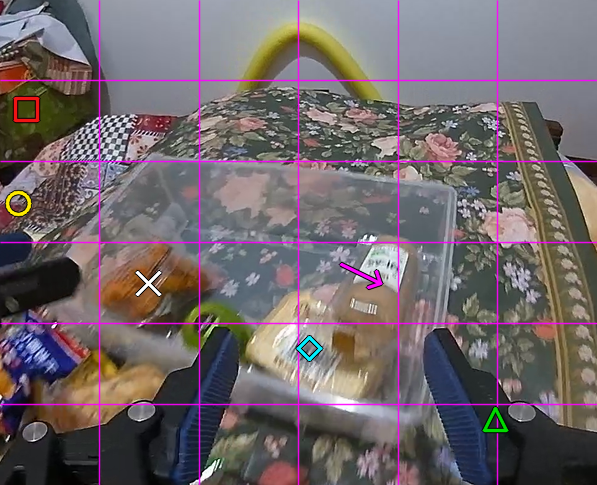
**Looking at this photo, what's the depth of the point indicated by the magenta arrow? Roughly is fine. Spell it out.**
Twenty centimetres.

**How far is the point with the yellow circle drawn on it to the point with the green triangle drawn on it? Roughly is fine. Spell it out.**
One hundred six centimetres.

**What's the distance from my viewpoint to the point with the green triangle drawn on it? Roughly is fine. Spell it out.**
Seven centimetres.

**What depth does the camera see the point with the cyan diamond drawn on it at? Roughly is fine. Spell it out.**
Twenty-one centimetres.

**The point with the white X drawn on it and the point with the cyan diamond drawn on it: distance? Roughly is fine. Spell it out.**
Twelve centimetres.

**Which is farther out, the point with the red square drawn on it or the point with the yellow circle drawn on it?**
The point with the red square drawn on it.

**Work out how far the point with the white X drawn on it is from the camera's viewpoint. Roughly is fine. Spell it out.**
Twenty-five centimetres.

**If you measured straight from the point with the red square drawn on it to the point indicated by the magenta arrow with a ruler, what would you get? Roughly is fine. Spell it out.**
One hundred fifty-four centimetres.

